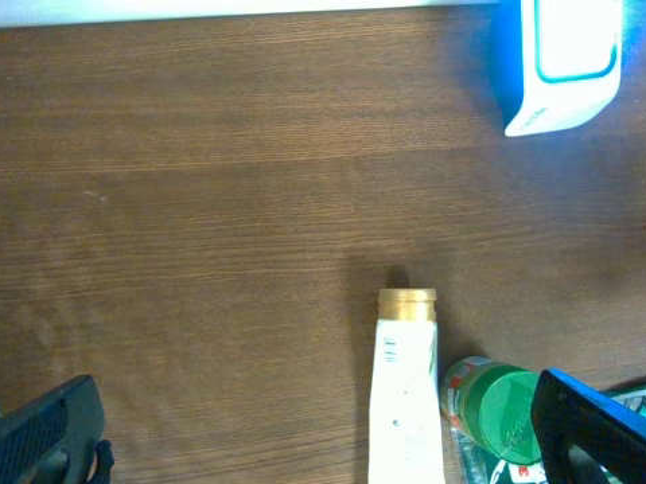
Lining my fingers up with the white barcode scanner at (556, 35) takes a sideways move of 195 mm to the right.
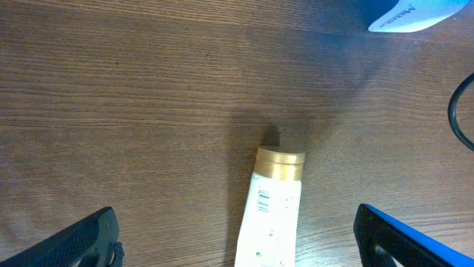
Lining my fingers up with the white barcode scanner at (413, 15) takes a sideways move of 189 mm to the right.
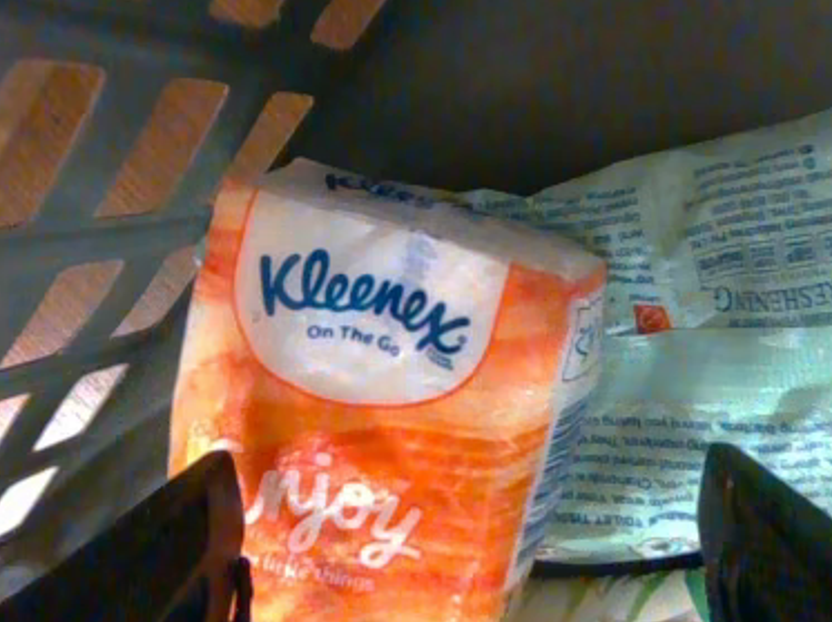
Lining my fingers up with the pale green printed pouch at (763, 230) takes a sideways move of 42 mm to the right.
